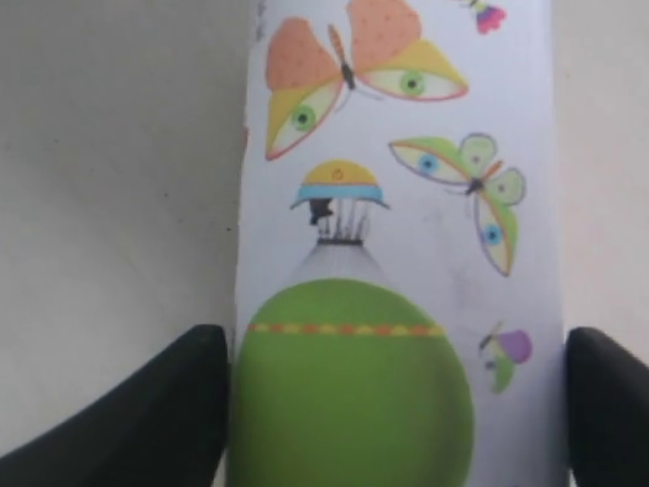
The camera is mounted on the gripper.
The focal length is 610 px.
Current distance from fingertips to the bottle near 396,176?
About 4.1 cm.

